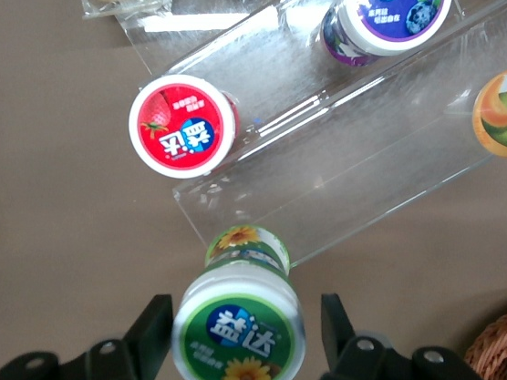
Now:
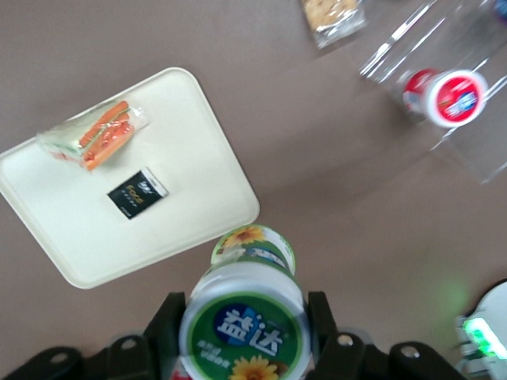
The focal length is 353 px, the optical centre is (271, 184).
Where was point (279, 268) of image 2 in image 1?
moved
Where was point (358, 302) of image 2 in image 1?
out of view
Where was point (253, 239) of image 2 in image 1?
moved
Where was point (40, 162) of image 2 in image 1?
out of view
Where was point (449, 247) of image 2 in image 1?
hidden
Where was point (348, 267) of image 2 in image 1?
hidden
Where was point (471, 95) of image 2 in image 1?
[205, 126]
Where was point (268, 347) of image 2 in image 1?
moved
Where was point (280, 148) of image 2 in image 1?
[34, 159]
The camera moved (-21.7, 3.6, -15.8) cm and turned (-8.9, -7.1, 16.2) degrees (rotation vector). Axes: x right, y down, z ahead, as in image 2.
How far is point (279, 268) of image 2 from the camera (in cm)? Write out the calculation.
Match in image 1: it moved, so can't triangulate
Estimated depth ≈ 15.1 cm
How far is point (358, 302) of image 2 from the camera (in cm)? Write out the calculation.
Match in image 1: out of view, so can't triangulate
Estimated depth ≈ 62.8 cm
